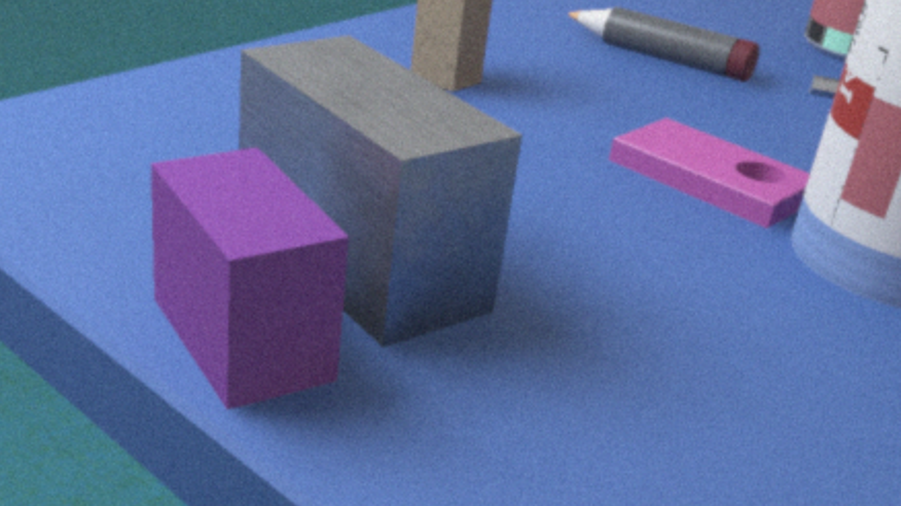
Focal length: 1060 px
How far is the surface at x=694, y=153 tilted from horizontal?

Roughly 0 deg.

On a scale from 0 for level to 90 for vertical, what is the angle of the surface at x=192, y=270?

Roughly 90 deg.

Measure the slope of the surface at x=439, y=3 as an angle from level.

Roughly 90 deg.

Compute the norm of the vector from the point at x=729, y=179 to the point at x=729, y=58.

Roughly 4.8 inches.

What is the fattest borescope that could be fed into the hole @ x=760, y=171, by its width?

Roughly 0.6 inches.

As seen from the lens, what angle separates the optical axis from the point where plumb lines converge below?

Roughly 61 deg.

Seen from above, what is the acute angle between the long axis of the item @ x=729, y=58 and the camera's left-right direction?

Roughly 33 deg.

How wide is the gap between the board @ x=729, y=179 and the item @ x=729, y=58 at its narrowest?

Roughly 3.1 inches.

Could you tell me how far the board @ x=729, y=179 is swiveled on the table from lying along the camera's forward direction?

Roughly 51 deg.

